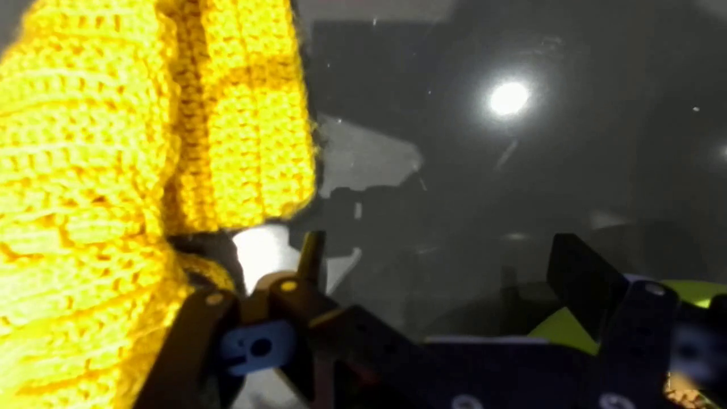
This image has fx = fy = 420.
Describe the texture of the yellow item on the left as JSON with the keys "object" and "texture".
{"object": "yellow item", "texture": "chunky knitted or crocheted stitches"}

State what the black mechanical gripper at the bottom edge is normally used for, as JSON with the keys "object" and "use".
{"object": "black mechanical gripper", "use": "grasping and moving objects"}

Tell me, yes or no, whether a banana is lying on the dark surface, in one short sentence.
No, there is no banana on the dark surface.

What is the distance between the camera and point column 320, row 166?
22.6 cm

